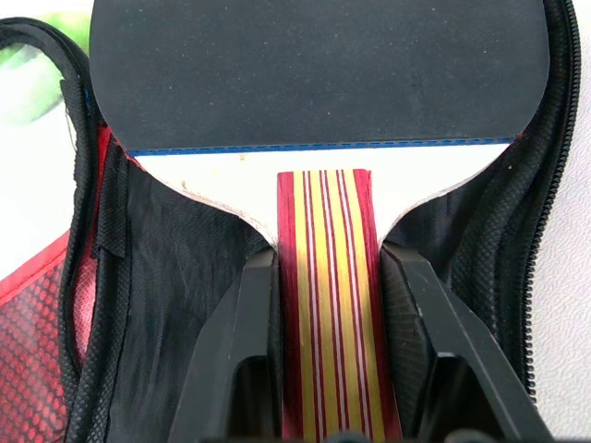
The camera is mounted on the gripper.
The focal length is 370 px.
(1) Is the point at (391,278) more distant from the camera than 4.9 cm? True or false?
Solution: True
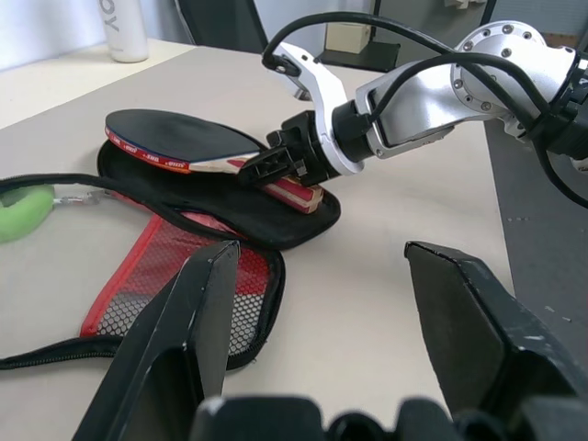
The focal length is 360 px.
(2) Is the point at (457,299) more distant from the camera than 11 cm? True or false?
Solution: False
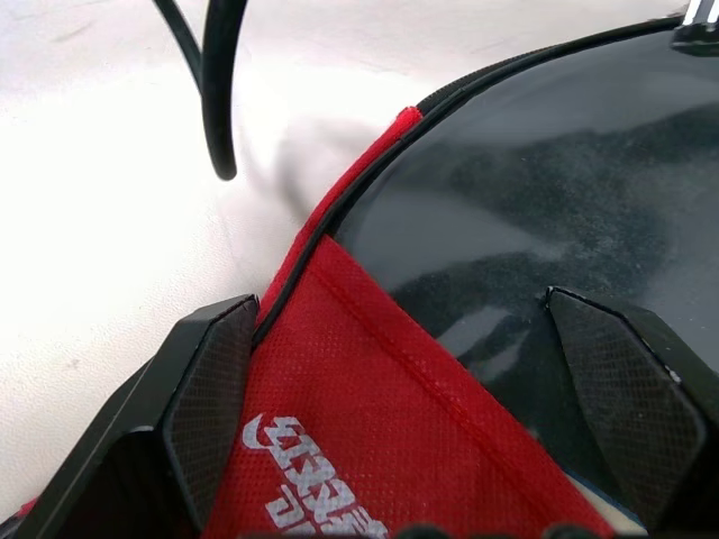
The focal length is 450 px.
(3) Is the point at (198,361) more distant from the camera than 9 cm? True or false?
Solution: False
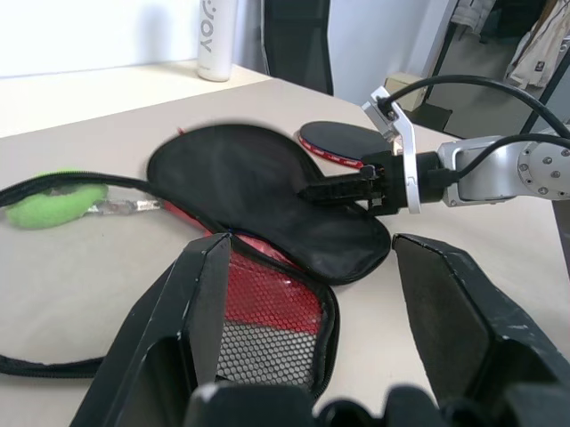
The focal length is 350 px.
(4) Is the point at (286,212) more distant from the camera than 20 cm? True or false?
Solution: True
